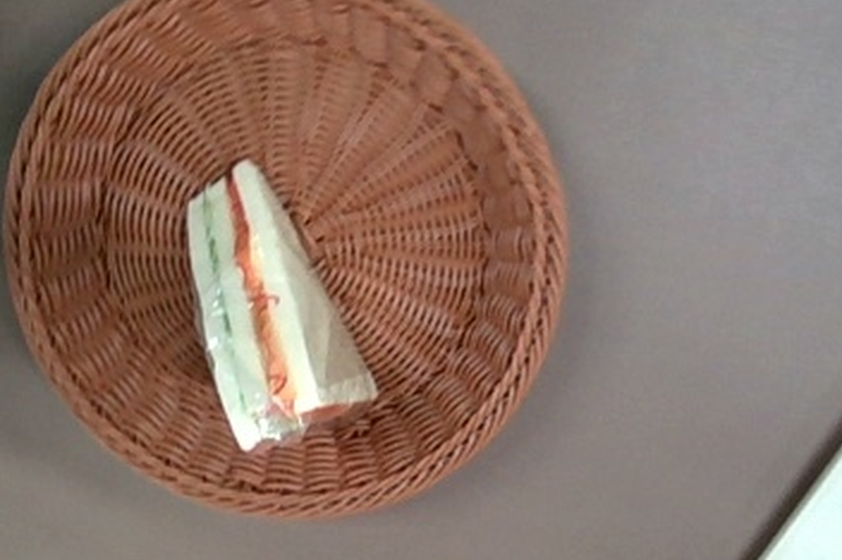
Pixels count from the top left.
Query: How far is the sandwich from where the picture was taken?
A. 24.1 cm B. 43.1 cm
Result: B.
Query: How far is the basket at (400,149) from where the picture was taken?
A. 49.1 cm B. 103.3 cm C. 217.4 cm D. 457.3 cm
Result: A.
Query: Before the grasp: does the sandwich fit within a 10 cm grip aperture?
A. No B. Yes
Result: B.
